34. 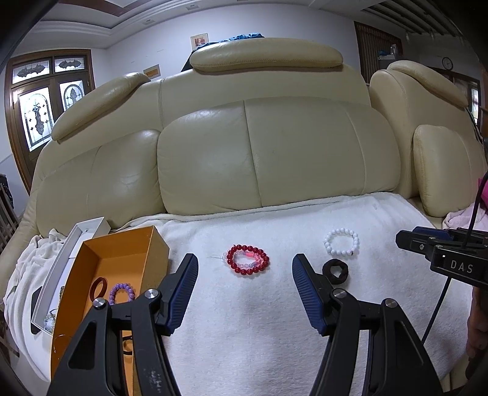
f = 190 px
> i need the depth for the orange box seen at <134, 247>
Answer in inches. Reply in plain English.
I'd say 11.8 inches.
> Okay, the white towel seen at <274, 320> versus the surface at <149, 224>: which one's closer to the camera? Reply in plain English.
The white towel seen at <274, 320> is nearer.
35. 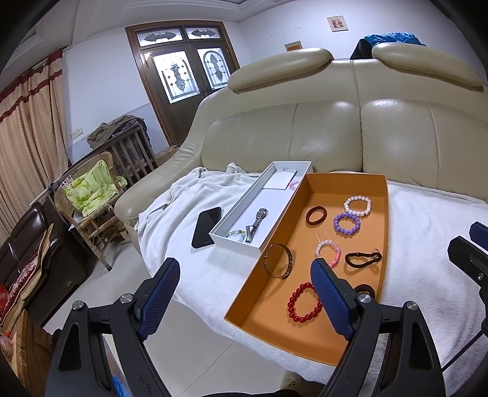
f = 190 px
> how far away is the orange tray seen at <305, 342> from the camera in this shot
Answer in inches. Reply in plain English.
Roughly 8.3 inches from the viewpoint.
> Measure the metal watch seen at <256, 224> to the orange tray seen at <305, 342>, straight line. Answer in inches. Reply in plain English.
Roughly 10.9 inches.
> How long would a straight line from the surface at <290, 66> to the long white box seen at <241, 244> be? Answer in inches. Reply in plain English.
It comes to 27.8 inches.
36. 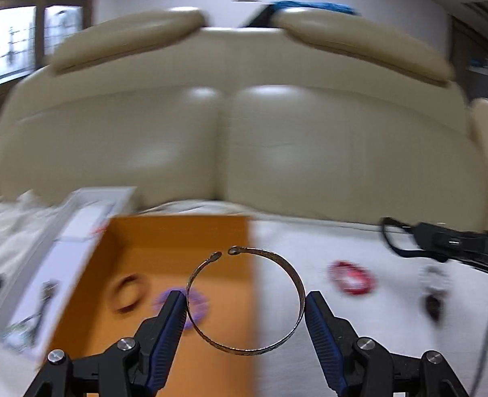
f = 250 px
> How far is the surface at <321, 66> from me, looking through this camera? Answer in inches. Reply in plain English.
The camera is 20.3 inches from the surface at <321, 66>.
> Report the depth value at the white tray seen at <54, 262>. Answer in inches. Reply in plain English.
12.0 inches from the camera.
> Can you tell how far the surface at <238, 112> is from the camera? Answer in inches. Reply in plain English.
It's 19.0 inches away.
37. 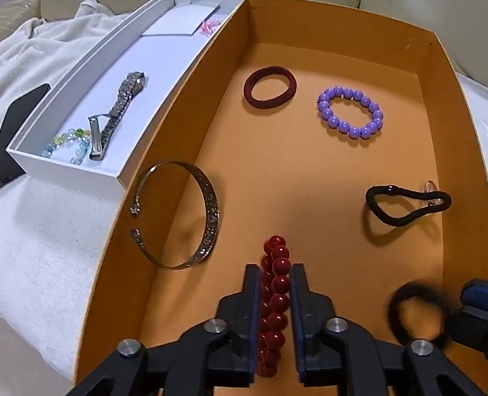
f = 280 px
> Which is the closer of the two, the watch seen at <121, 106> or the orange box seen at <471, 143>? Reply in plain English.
Going with the orange box.
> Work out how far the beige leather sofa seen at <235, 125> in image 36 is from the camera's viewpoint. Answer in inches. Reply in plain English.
The depth is 18.7 inches.
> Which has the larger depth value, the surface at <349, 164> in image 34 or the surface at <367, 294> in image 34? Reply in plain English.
Looks like the surface at <349, 164> in image 34.
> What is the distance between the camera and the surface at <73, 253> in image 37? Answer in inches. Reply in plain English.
Depth: 7.0 inches.
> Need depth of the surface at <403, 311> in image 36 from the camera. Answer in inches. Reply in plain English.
Roughly 9.9 inches.
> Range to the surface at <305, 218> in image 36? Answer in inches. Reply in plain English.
I'd say 17.0 inches.
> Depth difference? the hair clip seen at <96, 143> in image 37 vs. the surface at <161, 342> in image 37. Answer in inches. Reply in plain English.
2.1 inches farther.
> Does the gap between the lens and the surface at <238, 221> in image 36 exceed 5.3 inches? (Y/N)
Y
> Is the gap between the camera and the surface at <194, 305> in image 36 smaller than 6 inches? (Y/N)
N
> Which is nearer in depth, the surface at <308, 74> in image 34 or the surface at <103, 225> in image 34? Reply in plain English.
That would be the surface at <103, 225> in image 34.
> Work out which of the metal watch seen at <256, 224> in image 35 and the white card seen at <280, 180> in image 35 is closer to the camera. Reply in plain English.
the metal watch
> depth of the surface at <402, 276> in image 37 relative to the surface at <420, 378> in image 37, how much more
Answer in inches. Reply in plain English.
I'd say 4.1 inches.
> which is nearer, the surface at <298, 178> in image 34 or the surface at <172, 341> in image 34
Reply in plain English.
the surface at <172, 341> in image 34
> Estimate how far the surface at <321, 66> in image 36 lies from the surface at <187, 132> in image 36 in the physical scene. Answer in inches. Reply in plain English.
It's about 13.8 inches.
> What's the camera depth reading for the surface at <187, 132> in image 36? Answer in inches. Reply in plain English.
18.6 inches.
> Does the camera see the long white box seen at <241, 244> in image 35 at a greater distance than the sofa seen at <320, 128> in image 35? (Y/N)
N
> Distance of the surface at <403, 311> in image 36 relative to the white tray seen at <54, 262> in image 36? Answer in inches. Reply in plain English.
My estimate is 20.6 inches.
